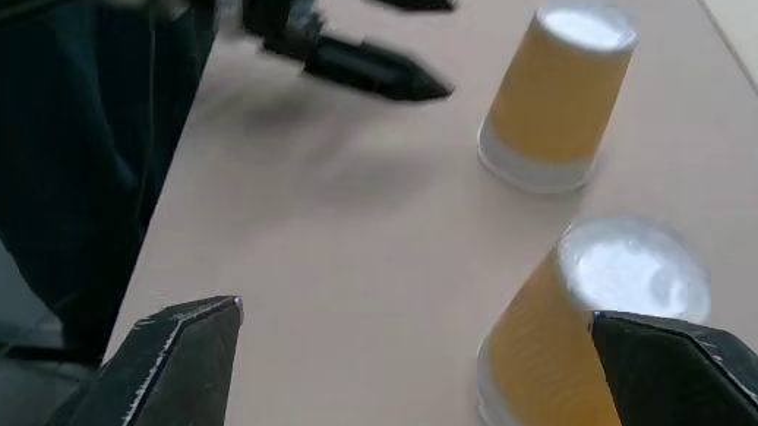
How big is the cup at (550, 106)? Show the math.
True span ≈ 10.1 cm
Opposite edges: (521, 188), (587, 5)
Span in pixels = sqrt((587 - 521)^2 + (188 - 5)^2) = 195 px
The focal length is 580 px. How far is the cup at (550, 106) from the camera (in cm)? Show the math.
Distance = focal length * true span / span in pixels = 580 * 10.1 / 195 = 30.0 cm
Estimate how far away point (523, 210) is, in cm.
33.4
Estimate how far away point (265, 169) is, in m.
0.330
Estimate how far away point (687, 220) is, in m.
0.350
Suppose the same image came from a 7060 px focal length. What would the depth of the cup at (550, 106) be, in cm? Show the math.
Distance = focal length * true span / span in pixels = 7060 * 10.1 / 195 = 365.7 cm
